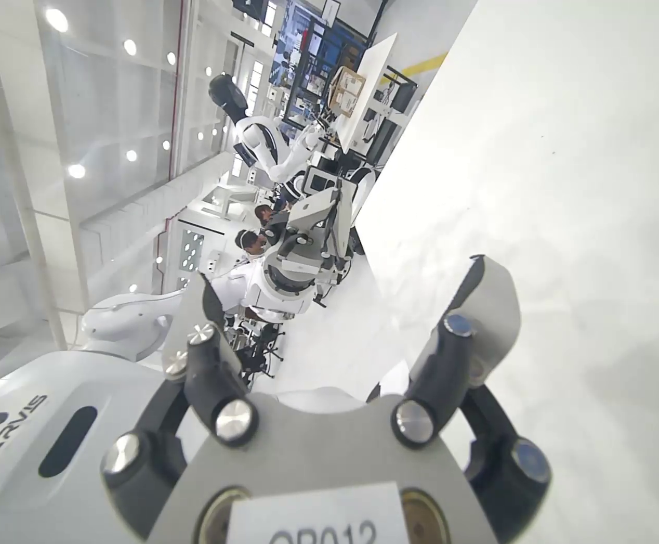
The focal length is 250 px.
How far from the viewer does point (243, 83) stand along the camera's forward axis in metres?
4.751

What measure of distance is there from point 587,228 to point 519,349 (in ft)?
0.353

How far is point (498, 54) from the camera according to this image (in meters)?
0.303

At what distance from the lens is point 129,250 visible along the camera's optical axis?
15.765ft

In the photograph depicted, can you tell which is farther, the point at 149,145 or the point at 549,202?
the point at 149,145

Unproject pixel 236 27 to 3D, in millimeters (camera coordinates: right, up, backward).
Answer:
(-1793, 4770, -4267)

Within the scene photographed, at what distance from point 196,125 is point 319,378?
586.6cm

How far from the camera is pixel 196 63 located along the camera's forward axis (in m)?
4.449

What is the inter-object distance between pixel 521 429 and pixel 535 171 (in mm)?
228

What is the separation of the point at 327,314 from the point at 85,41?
463.7cm

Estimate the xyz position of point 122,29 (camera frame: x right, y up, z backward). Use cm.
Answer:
(-294.7, 346.6, -312.8)

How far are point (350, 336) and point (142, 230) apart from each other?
492.8 centimetres

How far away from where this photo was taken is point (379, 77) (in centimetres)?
116.5

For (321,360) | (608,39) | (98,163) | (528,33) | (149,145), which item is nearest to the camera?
(608,39)

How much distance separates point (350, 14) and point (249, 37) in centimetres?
215.2

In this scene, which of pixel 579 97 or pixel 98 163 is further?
pixel 98 163

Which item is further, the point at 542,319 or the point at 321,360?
the point at 321,360

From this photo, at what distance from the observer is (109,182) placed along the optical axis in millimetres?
4006

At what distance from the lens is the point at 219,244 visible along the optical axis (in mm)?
5322

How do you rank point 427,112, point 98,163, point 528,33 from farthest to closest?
point 98,163 > point 427,112 > point 528,33

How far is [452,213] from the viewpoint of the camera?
1.016ft

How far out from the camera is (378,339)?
5.212ft

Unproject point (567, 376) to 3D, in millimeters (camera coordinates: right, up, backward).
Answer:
(168, -72, -165)
